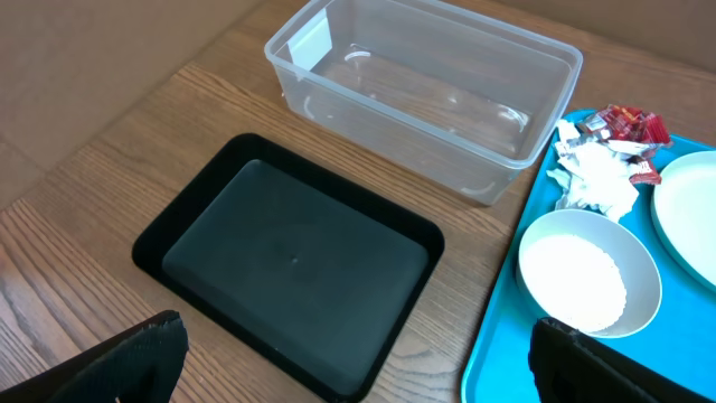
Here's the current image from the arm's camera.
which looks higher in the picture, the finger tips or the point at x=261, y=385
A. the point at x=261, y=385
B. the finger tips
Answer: B. the finger tips
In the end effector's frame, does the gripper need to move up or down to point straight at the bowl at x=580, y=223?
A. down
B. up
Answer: A. down
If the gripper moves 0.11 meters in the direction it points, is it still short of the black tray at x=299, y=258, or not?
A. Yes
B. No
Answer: A. Yes
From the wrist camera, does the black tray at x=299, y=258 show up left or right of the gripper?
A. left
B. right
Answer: A. left
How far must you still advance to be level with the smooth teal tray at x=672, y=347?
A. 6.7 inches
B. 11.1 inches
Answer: A. 6.7 inches
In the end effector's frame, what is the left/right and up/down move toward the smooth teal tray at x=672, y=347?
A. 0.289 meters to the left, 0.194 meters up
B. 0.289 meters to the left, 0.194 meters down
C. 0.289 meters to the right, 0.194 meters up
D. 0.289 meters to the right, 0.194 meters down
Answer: D. 0.289 meters to the right, 0.194 meters down
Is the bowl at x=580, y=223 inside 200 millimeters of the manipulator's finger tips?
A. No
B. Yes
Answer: A. No
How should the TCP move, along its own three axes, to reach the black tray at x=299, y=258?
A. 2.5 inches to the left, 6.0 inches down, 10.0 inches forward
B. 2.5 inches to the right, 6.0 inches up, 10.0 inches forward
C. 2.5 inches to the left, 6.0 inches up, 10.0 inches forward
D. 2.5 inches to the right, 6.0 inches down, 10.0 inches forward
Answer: A. 2.5 inches to the left, 6.0 inches down, 10.0 inches forward
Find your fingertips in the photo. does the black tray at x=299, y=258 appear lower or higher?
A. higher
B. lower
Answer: A. higher
